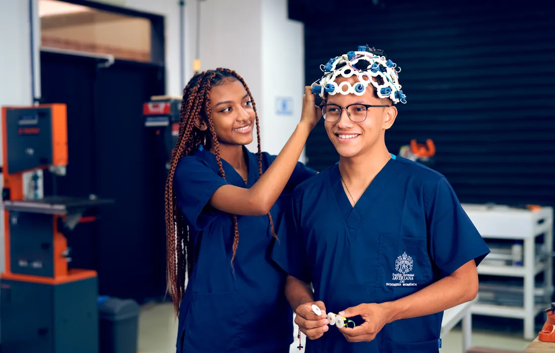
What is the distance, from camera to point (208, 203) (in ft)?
5.66

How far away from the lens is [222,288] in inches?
68.5

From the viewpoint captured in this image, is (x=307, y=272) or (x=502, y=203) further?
(x=502, y=203)

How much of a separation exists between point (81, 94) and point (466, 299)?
3.97 metres

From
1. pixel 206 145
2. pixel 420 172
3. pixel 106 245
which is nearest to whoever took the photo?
pixel 420 172

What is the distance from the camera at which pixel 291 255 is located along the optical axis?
169 cm

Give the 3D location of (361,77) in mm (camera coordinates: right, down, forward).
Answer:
(207, -245, 1498)

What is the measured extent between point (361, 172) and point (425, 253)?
267 mm

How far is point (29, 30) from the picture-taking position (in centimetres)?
415

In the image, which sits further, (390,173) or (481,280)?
(481,280)

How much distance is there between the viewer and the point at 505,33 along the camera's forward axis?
4773 millimetres

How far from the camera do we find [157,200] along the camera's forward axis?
5391 millimetres

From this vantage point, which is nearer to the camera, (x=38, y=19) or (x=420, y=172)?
(x=420, y=172)

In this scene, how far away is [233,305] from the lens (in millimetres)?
1742

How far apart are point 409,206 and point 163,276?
167 inches

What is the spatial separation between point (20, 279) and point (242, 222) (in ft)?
7.57

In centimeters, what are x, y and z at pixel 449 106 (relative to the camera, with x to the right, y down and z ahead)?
(142, -58, 499)

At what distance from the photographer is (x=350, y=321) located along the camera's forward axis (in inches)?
54.6

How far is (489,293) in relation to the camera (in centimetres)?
447

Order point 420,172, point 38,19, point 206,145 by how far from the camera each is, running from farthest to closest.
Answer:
point 38,19 → point 206,145 → point 420,172

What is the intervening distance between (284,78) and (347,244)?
3923 millimetres

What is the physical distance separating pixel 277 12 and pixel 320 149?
1267 mm

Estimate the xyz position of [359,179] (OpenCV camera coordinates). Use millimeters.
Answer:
(218, 7, 1603)
